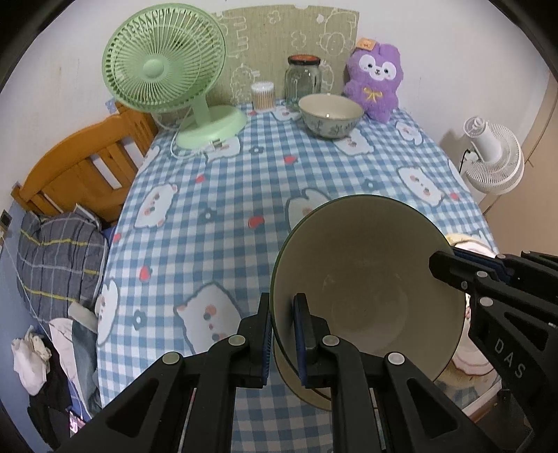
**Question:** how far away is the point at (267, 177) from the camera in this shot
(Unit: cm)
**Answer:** It's roughly 33.8 cm from the lens.

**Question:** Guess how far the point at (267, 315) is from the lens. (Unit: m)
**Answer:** I'd say 0.097 m.

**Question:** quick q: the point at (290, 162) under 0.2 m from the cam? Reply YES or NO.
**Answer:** NO

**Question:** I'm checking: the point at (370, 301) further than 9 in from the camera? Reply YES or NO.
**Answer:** NO

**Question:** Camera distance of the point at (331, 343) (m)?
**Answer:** Maybe 0.075 m.

